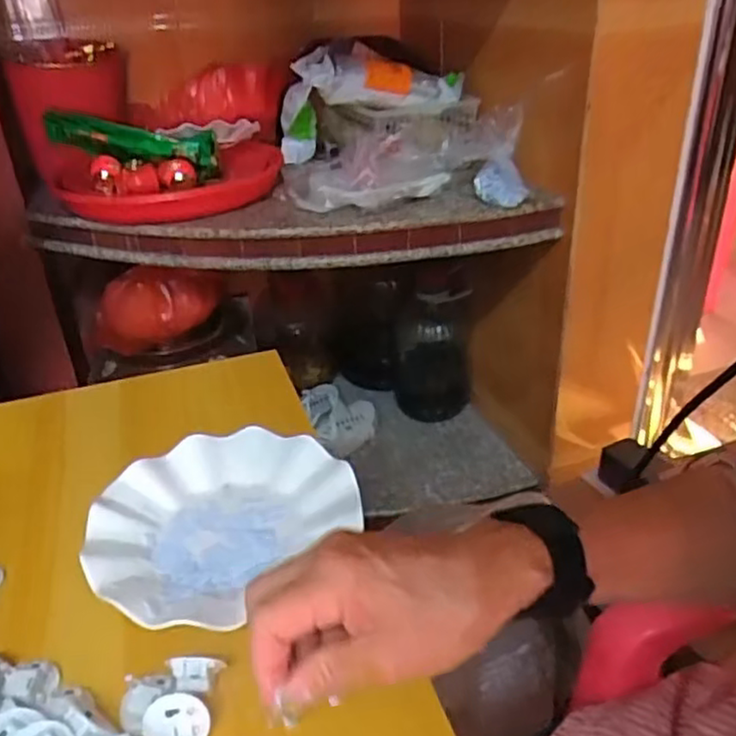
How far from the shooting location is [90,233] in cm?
104.2

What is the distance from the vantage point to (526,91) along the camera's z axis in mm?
1110

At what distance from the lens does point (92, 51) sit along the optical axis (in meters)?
1.182

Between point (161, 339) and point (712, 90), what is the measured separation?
920mm

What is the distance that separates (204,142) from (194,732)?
89.4cm

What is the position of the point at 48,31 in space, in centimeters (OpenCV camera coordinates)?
(-60.9, -64.2, 127.3)

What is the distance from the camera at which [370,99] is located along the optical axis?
1041 mm

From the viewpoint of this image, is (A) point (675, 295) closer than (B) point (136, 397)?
No

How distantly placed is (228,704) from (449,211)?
77.7 cm

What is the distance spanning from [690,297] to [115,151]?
973 mm

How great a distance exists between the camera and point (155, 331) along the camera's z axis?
1.117m

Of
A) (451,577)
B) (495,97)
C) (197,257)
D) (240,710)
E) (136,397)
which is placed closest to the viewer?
(451,577)

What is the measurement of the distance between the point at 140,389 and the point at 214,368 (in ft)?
0.251

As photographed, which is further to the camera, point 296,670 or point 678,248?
point 678,248

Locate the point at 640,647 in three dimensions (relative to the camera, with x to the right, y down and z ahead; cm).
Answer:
(19.1, 19.6, 48.3)

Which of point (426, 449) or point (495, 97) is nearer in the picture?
point (495, 97)

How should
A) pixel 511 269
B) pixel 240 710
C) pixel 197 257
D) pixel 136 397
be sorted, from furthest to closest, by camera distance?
1. pixel 511 269
2. pixel 197 257
3. pixel 136 397
4. pixel 240 710

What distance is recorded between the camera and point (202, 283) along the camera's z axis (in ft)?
4.541

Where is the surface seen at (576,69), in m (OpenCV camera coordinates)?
(0.351, -0.503, 1.127)

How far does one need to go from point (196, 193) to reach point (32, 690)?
71.1 cm

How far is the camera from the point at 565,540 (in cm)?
32.7

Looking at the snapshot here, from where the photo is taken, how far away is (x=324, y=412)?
134.6cm

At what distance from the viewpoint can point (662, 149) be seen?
3.318ft
